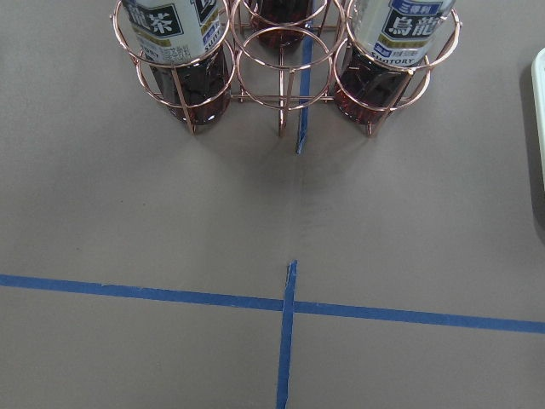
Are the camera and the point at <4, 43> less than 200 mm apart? no
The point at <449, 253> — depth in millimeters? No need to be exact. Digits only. 367
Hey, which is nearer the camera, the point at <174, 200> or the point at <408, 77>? point at <408, 77>
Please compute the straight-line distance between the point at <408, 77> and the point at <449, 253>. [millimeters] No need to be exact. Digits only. 166
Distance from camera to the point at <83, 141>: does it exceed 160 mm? yes
